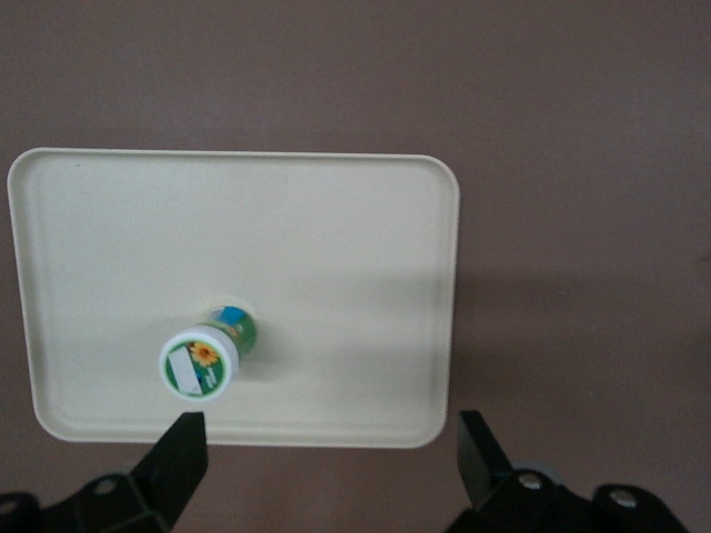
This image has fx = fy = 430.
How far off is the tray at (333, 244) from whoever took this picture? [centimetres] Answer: 37.7 cm
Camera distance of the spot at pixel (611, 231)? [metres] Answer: 0.379 m
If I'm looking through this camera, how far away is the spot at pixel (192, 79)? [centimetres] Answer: 35.4 cm
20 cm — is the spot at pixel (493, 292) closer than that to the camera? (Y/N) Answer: N
